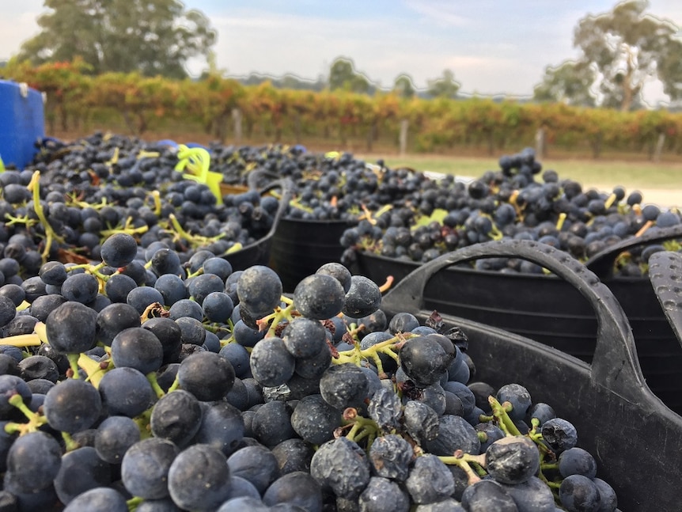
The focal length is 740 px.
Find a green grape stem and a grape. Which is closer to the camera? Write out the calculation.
Green grape stem: pixel (42, 216), depth ≈ 37.8 cm
Grape: pixel (148, 468), depth ≈ 20.5 cm
Depths: 20.5 < 37.8
Closer to the camera: grape
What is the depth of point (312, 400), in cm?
22.8
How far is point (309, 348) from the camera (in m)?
0.22
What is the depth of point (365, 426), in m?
0.23
